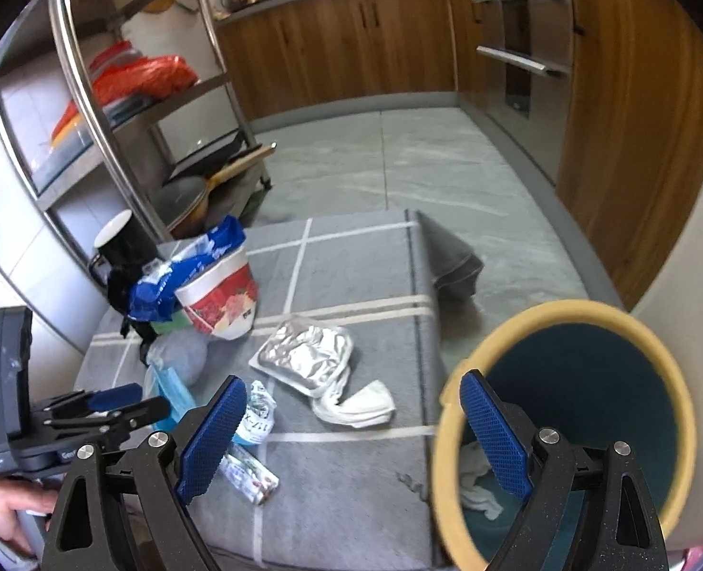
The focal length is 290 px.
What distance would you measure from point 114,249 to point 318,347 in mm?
341

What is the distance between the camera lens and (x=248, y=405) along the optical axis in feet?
0.67

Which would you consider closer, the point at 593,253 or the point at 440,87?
the point at 593,253

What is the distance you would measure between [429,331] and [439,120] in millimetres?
1306

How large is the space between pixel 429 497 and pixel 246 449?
0.505 feet

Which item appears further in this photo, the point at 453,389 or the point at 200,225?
the point at 200,225

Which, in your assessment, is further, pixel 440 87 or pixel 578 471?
pixel 440 87

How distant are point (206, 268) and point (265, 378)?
0.382ft

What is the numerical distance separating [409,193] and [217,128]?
3.017ft

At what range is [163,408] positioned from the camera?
17.2 cm

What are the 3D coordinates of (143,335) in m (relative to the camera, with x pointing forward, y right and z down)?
(0.265, -0.233, 0.053)

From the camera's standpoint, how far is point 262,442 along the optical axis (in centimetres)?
21.5

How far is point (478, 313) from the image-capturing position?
51.7 centimetres

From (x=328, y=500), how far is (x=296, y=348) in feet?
0.43

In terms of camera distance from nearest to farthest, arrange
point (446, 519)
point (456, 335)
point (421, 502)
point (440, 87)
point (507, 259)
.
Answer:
1. point (446, 519)
2. point (421, 502)
3. point (456, 335)
4. point (507, 259)
5. point (440, 87)

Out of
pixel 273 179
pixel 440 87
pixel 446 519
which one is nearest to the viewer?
pixel 446 519

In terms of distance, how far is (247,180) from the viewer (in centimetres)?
83.3

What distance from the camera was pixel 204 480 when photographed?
0.216 ft

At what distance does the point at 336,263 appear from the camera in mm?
339

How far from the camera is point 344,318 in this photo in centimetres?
28.5

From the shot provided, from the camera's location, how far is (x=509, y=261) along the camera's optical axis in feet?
1.92

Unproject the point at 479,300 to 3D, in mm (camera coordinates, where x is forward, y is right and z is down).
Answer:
(535, 249, 28)

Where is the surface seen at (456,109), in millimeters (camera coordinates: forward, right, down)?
(1313, 563, -963)
